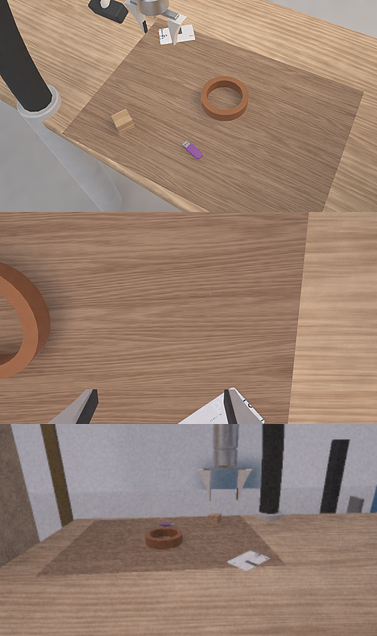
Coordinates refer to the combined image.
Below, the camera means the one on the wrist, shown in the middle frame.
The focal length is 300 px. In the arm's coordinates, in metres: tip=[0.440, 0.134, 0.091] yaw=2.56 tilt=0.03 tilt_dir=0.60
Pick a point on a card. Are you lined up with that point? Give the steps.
Card: pixel (207, 420)
Going straight down, the gripper lands at: (170, 321)
Gap right in the picture ≈ 0.036 m
Gap up in the picture ≈ -0.106 m
Picture right, in the arm's axes = (cos(yaw), sin(yaw)) = (cos(2.56), sin(2.56)) = (-0.836, 0.549)
Picture up, in the arm's axes = (-sin(yaw), cos(yaw)) = (-0.549, -0.836)
Move = gap right · picture right + gap up · picture up = 0.036 · (-0.836, 0.549) + (-0.106) · (-0.549, -0.836) = (0.028, 0.108) m
Goal = tip + move = (0.440, 0.134) + (0.028, 0.108) = (0.468, 0.242) m
Length of the move = √(0.028² + 0.108²) = 0.112 m
Lined up (within 0.02 m)? 0.112 ≥ 0.02, so no
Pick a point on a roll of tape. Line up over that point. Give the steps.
Roll of tape: pixel (28, 314)
Going straight down, the gripper lands at: (170, 321)
Gap right in the picture ≈ -0.110 m
Gap up in the picture ≈ 0.015 m
Picture right, in the arm's axes = (cos(yaw), sin(yaw)) = (cos(2.56), sin(2.56)) = (-0.836, 0.549)
Picture up, in the arm's axes = (-sin(yaw), cos(yaw)) = (-0.549, -0.836)
Move = gap right · picture right + gap up · picture up = -0.110 · (-0.836, 0.549) + 0.015 · (-0.549, -0.836) = (0.084, -0.073) m
Goal = tip + move = (0.440, 0.134) + (0.084, -0.073) = (0.524, 0.061) m
Length of the move = √(0.084² + (-0.073)²) = 0.111 m
Lined up before moving (within 0.02 m)? 0.111 ≥ 0.02, so no
